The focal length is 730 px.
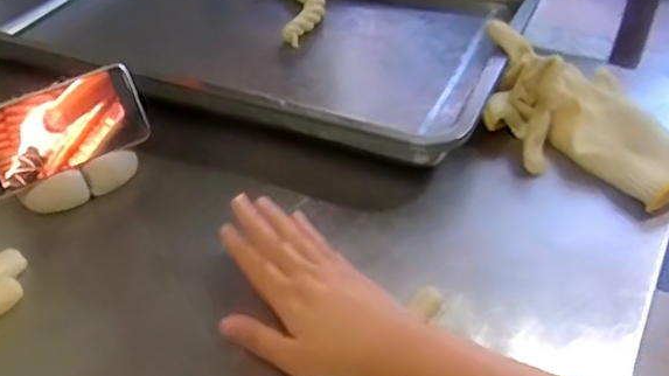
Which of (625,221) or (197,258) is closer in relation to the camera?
(197,258)

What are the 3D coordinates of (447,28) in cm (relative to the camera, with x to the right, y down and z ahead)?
(12.8, -18.3, 85.4)

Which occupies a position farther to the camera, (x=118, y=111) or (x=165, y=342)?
(x=118, y=111)

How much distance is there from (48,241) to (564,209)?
44.3cm

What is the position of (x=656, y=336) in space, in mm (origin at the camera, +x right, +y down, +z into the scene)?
(569, 264, 1399)

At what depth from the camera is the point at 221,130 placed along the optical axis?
0.71 meters

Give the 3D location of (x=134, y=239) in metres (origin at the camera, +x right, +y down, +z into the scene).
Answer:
(-0.157, 0.041, 0.563)

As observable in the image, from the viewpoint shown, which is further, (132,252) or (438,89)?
(438,89)

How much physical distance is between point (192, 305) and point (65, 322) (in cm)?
9.0

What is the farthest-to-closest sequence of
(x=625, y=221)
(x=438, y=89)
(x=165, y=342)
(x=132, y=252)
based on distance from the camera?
(x=438, y=89) > (x=625, y=221) > (x=132, y=252) > (x=165, y=342)

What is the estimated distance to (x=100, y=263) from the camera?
54.2cm

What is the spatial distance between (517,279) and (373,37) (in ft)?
1.08

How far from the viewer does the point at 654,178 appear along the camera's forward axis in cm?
63.0

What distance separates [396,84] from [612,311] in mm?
301

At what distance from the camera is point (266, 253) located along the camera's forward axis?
1.711 ft

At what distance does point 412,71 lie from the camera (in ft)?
2.50

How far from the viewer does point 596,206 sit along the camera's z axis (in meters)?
0.63

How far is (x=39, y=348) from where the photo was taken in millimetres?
485

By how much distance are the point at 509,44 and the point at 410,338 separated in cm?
35.8

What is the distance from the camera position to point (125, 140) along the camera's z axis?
652 mm

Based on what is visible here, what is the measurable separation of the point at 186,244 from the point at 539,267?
0.944 feet

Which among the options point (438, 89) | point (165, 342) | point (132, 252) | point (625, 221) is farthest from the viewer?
point (438, 89)

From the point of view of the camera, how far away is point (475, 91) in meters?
0.69
